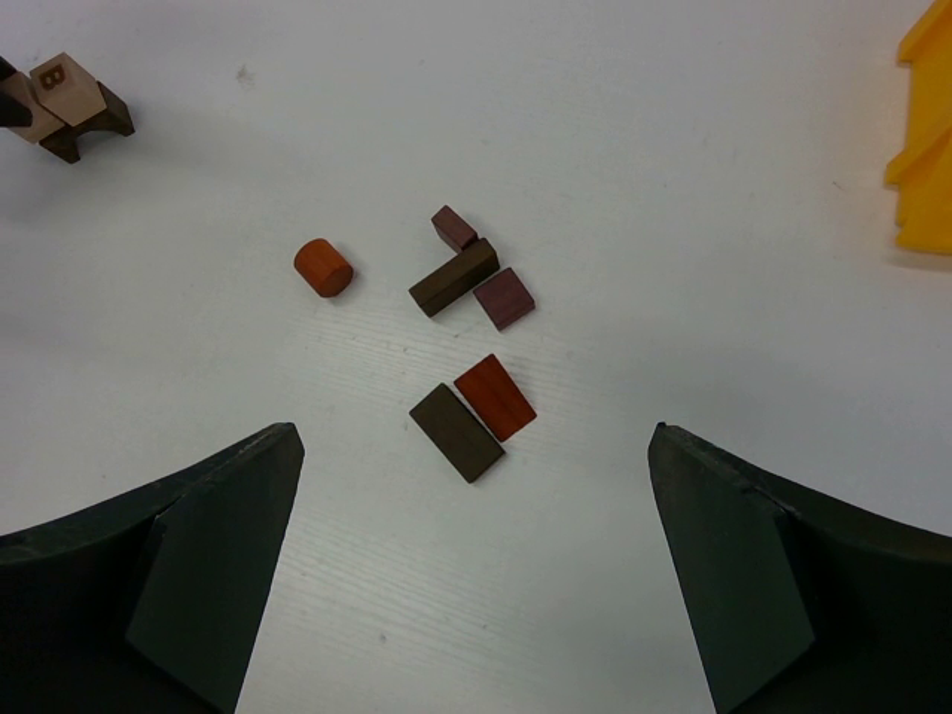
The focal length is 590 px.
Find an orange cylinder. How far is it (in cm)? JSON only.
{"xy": [322, 268], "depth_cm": 38.2}
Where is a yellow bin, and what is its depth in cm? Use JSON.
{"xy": [925, 150], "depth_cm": 32.5}
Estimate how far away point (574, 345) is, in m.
0.38
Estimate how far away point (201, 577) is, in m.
0.10
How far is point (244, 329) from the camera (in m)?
0.41
